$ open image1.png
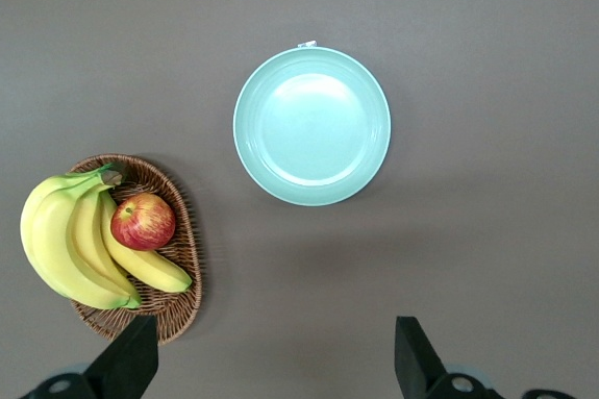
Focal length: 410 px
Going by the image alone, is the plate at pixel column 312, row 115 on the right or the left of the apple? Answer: right
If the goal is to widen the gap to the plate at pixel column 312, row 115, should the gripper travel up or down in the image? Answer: down
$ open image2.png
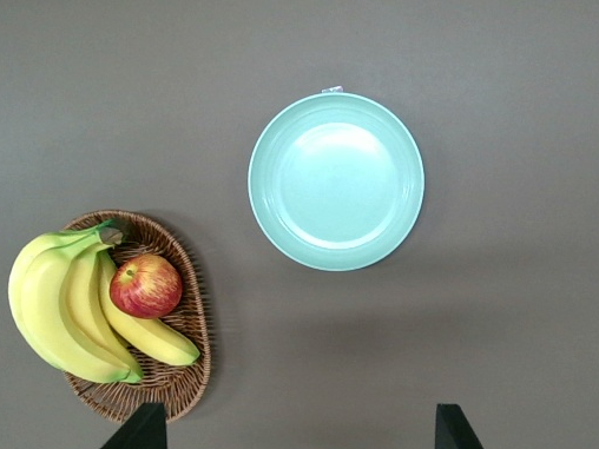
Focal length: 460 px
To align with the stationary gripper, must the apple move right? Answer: yes
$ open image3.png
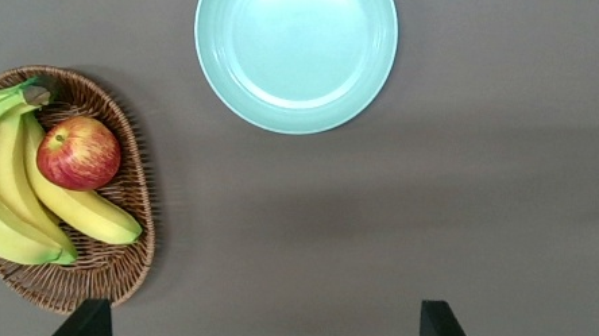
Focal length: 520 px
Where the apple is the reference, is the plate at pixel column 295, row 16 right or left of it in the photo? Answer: right
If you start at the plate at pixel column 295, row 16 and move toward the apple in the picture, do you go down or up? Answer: down
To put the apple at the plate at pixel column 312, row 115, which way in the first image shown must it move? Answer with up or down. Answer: up
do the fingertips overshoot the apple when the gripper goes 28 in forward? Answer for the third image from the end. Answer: yes
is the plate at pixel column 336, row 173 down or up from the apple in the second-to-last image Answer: up
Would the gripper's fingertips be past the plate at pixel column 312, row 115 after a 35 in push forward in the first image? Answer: yes
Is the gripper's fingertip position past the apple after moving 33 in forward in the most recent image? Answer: yes
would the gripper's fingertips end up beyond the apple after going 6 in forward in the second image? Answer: no
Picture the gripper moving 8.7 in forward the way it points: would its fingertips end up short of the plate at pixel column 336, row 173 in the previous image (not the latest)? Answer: yes
